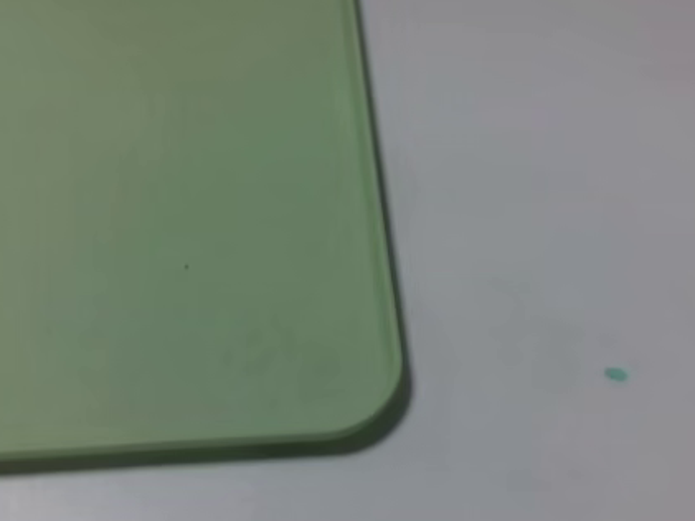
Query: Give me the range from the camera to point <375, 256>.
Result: 43.0 cm
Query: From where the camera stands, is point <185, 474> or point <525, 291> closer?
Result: Point <185, 474>
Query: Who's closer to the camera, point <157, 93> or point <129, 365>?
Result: Point <129, 365>
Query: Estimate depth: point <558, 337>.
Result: 41.6 cm
